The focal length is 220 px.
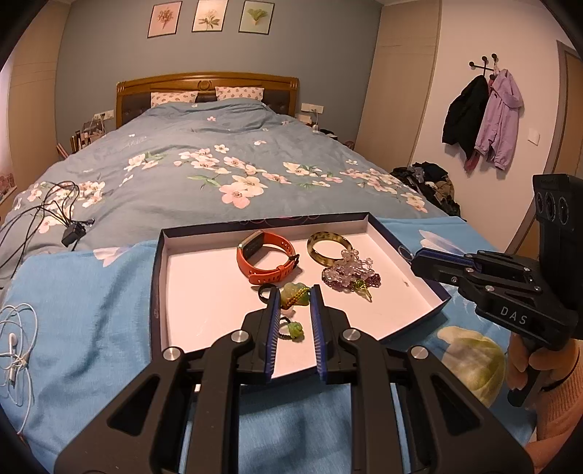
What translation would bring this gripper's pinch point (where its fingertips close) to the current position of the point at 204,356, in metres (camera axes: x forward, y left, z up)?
(-0.058, 0.034, -0.011)

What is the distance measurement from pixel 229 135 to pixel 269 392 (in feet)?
3.928

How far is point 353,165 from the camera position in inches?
38.79

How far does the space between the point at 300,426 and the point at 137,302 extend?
186mm

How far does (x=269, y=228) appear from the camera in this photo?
0.285 metres

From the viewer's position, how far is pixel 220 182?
0.508 meters

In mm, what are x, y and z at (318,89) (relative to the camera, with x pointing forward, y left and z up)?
(2010, -260, 1548)

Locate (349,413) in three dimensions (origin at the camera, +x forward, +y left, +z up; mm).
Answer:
(132, -44, -141)

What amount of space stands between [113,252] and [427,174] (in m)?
1.824

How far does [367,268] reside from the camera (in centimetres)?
26.5

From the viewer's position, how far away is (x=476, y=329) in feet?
0.669

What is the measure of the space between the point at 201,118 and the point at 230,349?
1677mm

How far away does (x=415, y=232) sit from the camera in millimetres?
374

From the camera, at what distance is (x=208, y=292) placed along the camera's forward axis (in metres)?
0.210

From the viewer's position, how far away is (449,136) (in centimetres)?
127.1

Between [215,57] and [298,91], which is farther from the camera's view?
[298,91]

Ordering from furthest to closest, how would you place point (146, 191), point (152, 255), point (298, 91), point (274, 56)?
point (298, 91)
point (274, 56)
point (146, 191)
point (152, 255)

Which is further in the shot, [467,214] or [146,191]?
[467,214]

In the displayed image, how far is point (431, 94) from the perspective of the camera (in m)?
1.389

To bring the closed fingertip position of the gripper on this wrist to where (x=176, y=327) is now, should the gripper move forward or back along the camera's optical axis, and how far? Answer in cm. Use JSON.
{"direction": "forward", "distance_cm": 4.0}

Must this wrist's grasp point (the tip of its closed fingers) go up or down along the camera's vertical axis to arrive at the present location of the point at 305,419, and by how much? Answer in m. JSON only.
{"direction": "down", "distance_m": 0.103}

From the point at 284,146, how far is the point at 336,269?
0.943 metres

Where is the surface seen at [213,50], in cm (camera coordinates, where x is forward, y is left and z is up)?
(145.5, 75.0, 171.3)

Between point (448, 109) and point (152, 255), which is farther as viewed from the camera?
point (448, 109)

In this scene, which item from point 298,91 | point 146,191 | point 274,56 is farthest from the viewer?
point 298,91

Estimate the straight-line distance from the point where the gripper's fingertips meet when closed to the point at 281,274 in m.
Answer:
0.101

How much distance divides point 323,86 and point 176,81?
1482 millimetres
